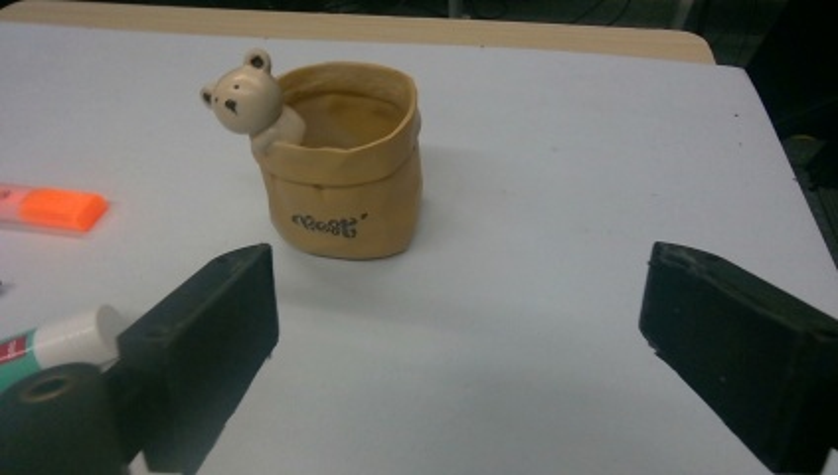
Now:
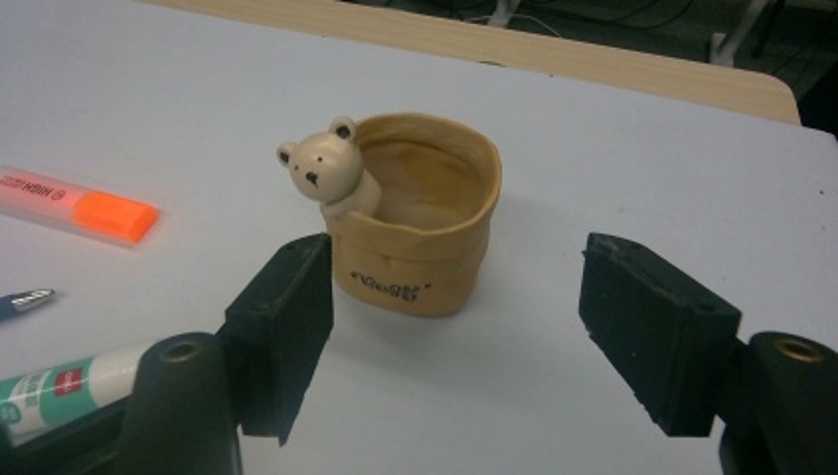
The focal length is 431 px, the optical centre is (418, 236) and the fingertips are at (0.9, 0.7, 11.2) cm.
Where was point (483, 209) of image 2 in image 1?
[402, 122]
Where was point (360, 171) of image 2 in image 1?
[280, 101]
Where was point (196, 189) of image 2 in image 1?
[145, 179]
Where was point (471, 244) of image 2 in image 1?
[397, 161]
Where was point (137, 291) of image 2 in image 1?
[87, 274]
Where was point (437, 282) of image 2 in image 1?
[372, 210]
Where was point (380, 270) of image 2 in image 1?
[315, 204]
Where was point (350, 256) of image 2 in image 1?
[287, 197]
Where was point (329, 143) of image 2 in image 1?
[245, 75]
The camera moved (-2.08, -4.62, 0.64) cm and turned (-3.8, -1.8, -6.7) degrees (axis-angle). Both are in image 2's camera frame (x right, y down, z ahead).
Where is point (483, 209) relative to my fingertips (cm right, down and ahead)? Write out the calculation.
Match in image 1: (402, 122)
Lens distortion: small
Without the rotation = (402, 122) rotated by (3.8, 1.8, 6.7) degrees = (431, 91)
Disparity in y = 91 - 209 = -118 px
Pixels from centre = 91 - 236 = -145 px
Depth = (focal length · move down - pixels from centre · move ahead) / disparity = (431 · (-4.62) - (-145) · 0.64) / (-118) = (-1991.22 - (-92.8)) / (-118) = -1898.42 / (-118) = 16.1 cm
Right of the camera = (x - centre x) · depth / focal length = (483 - 418) · 16.1 / 431 = 2.4 cm
Down from the camera = (y - centre y) · depth / focal length = (209 - 236) · 16.1 / 431 = -1.0 cm
Offset = (right, down, depth) - fingertips = (2.4, -1.0, 16.1) - (0.9, 0.7, 11.2) = (1.5, -1.7, 4.9) cm
Is that point where the fingertips would close? no
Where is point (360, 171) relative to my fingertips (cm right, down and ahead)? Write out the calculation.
Match in image 1: (280, 101)
Lens distortion: small
Without the rotation = (280, 101) rotated by (3.8, 1.8, 6.7) degrees = (310, 56)
Disparity in y = 56 - 171 = -115 px
Pixels from centre = 56 - 236 = -180 px
Depth = (focal length · move down - pixels from centre · move ahead) / disparity = (431 · (-4.62) - (-180) · 0.64) / (-115) = (-1991.22 - (-115.2)) / (-115) = -1876.02 / (-115) = 16.3 cm
Right of the camera = (x - centre x) · depth / focal length = (360 - 418) · 16.3 / 431 = -2.2 cm
Down from the camera = (y - centre y) · depth / focal length = (171 - 236) · 16.3 / 431 = -2.5 cm
Offset = (right, down, depth) - fingertips = (-2.2, -2.5, 16.3) - (0.9, 0.7, 11.2) = (-3.1, -3.2, 5.1) cm
Is that point where the fingertips would close? no
